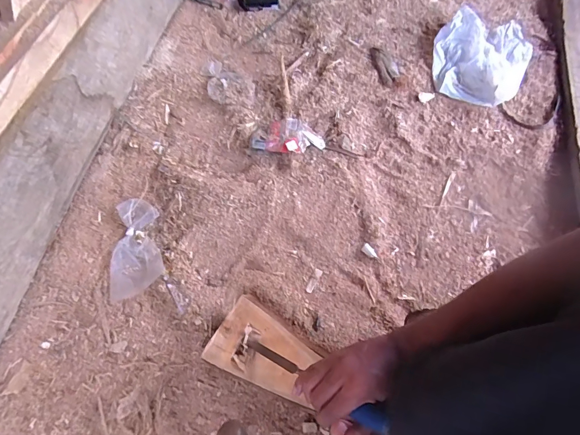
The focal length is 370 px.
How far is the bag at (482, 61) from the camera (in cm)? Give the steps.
Opposite edges: (434, 40), (526, 70)
True size ≈ 21.1 cm
Size in pixels = √((526 - 434)² + (70 - 40)²) = 97 px
Distance = focal length × true size / size in pixels = 370 × 21.1 / 97 = 80.5 cm
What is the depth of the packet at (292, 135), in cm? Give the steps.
Opposite edges: (250, 140), (324, 140)
True size ≈ 14.3 cm
Size in pixels = 324 - 250 = 74 px
Distance = focal length × true size / size in pixels = 370 × 14.3 / 74 = 71.5 cm
